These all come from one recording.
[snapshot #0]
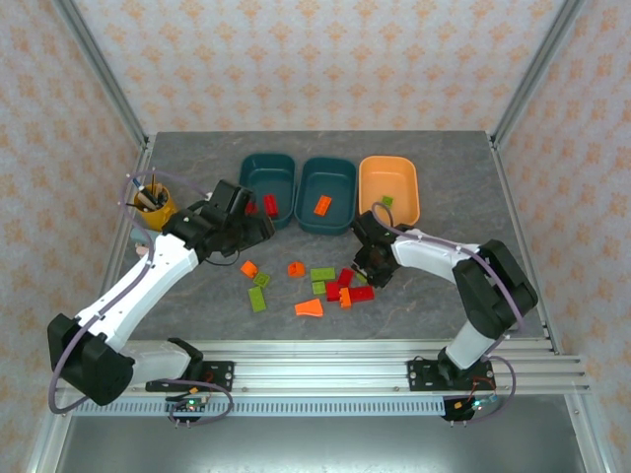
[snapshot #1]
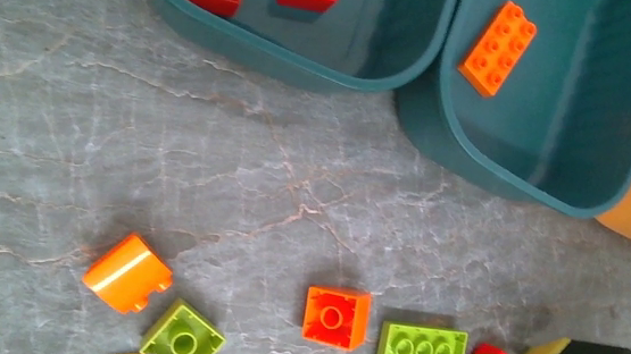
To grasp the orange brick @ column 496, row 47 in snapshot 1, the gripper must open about 3.2 cm.
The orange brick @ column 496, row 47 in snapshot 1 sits 30.8 cm from the camera.
